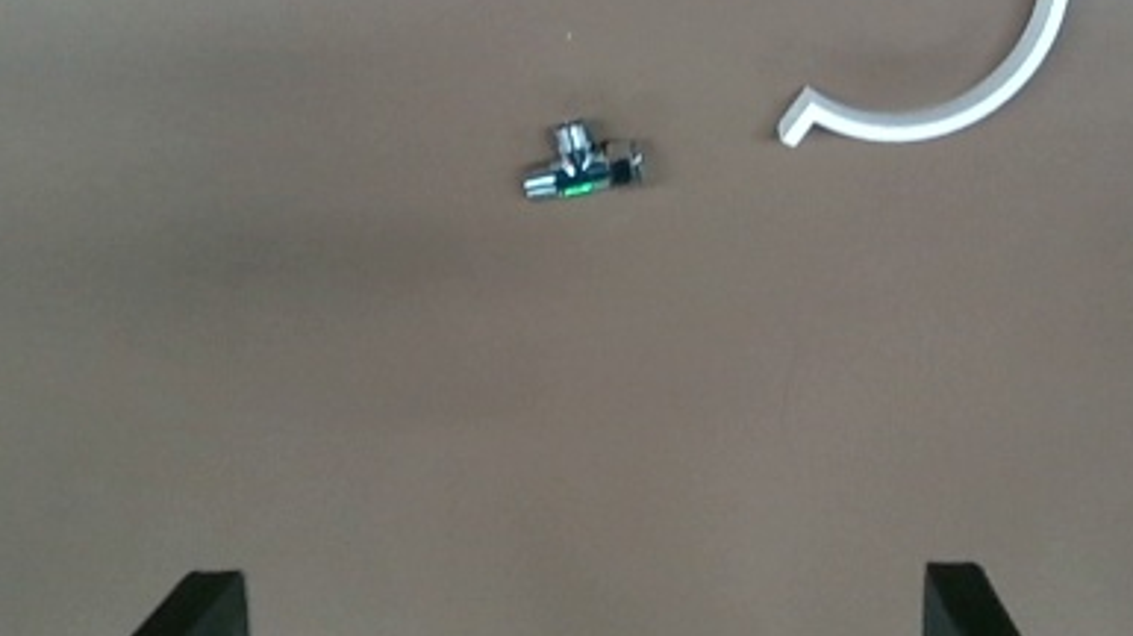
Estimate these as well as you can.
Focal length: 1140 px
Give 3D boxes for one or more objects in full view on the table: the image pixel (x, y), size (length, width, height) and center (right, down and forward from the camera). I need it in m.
1. metal T-shaped connector: [584, 166]; [0.056, 0.038, 0.016]; [0.008, -0.082, 0.574] m

